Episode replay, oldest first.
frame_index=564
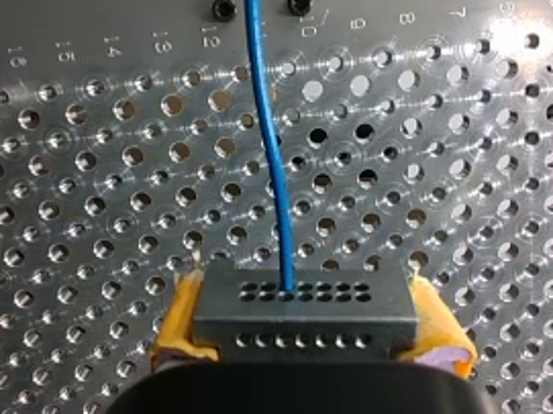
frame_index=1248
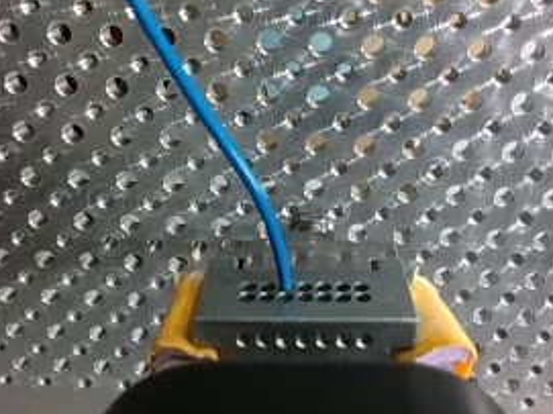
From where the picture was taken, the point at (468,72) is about 24 centimetres away.
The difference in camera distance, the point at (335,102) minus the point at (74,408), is -8 centimetres.
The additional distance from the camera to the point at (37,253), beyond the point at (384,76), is 4 centimetres.
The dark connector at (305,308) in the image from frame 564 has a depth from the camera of 11 centimetres.
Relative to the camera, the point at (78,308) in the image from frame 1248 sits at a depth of 29 centimetres.
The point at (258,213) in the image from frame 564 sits 28 centimetres from the camera.
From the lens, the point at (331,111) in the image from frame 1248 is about 25 centimetres away.
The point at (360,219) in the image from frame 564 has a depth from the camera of 27 centimetres.
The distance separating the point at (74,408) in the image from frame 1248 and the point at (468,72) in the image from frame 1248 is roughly 25 centimetres.
